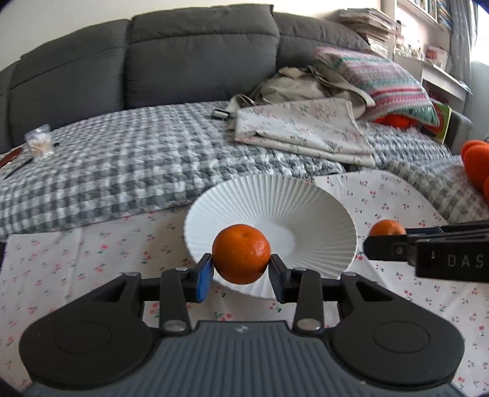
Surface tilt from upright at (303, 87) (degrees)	72
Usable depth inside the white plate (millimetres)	37
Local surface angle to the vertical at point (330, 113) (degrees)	44
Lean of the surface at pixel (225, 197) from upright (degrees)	63
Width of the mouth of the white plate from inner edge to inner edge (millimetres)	201
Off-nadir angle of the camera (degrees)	51
